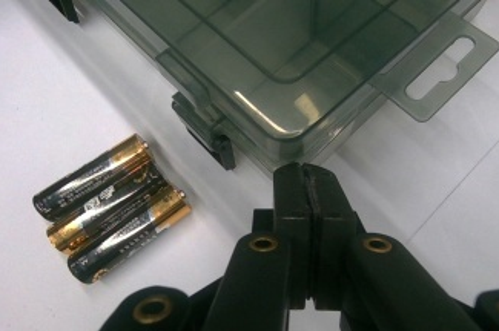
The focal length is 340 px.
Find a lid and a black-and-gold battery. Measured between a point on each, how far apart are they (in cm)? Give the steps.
Lid: pixel (284, 54), depth ≈ 15.7 cm
Black-and-gold battery: pixel (117, 201), depth ≈ 12.9 cm
Difference in the image plane ≈ 9.5 cm
Depth difference = 15.7 - 12.9 = 2.8 cm
Distance = √(difference in the image plane² + depth difference²) = √(9.5² + 2.8²) = 9.9 cm
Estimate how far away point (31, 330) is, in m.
0.128
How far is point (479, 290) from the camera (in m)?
0.122
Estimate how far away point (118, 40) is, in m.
0.167
